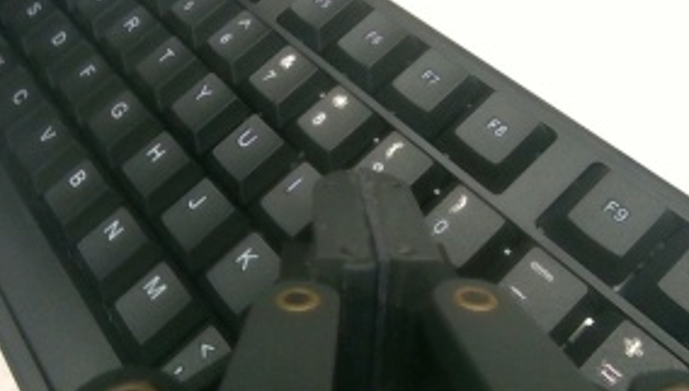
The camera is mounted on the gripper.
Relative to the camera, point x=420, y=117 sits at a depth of 0.119 m.
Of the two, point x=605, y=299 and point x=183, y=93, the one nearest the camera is point x=605, y=299.
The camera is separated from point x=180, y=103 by 0.131 m.
